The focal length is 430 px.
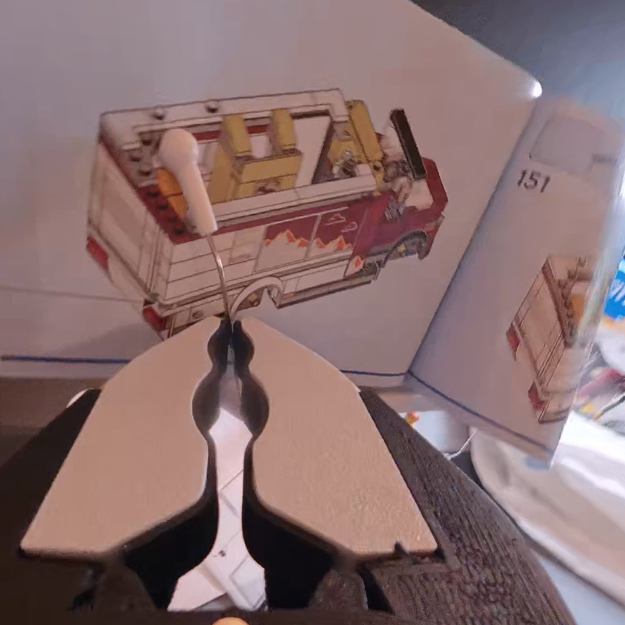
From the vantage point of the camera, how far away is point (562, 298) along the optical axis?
0.202 metres

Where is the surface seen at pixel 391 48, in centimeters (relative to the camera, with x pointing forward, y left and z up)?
(14.8, -2.1, 8.0)

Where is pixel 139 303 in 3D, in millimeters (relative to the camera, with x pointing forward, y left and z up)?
(123, 53, 2)

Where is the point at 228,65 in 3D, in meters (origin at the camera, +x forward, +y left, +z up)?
(0.117, 0.024, 0.064)

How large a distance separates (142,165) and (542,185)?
0.160 meters

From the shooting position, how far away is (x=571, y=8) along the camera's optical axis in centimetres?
18.7

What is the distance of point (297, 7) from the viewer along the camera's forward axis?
125mm

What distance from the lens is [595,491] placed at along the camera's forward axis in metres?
0.477

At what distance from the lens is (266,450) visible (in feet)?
0.256

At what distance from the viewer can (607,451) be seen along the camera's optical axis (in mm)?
462

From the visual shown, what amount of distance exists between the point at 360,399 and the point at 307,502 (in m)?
0.031

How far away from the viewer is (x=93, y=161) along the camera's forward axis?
0.335 ft

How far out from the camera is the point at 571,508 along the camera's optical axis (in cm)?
49.7

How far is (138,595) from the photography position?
0.051 m
